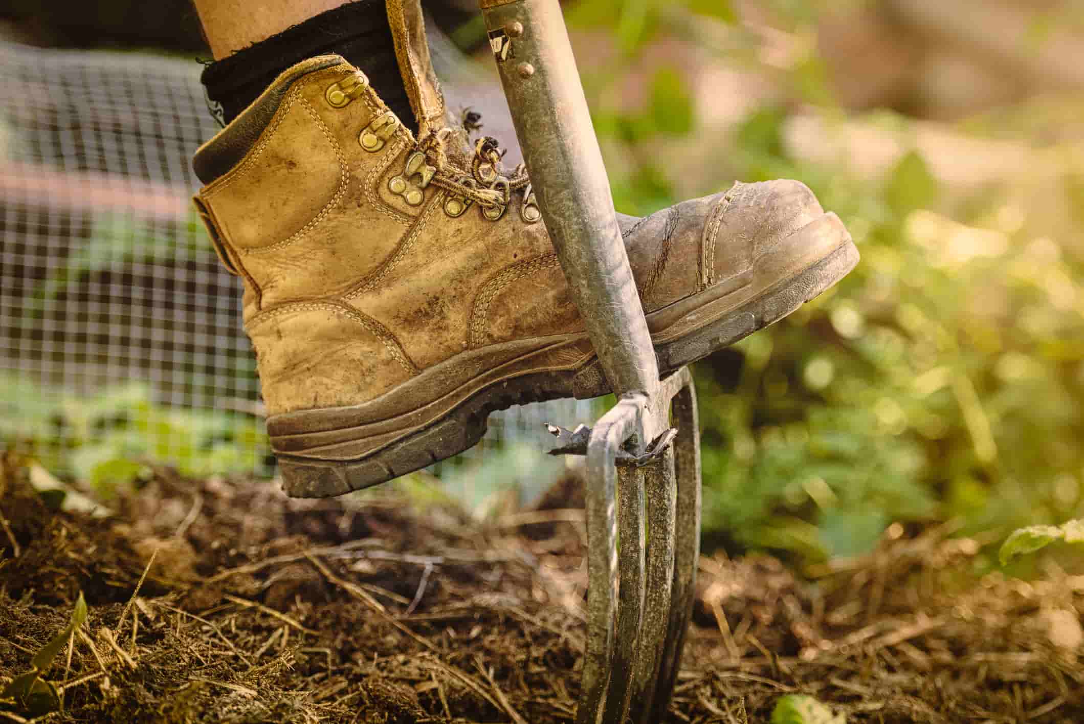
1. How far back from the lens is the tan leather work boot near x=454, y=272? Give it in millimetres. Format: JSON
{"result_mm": 567}
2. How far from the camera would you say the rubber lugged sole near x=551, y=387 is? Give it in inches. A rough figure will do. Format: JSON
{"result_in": 23}
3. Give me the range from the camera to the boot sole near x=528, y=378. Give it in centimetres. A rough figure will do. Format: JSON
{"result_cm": 58}
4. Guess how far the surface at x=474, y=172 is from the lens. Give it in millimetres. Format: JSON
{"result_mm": 563}
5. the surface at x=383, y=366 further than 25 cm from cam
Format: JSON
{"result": true}
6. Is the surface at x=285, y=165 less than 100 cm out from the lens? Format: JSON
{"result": true}
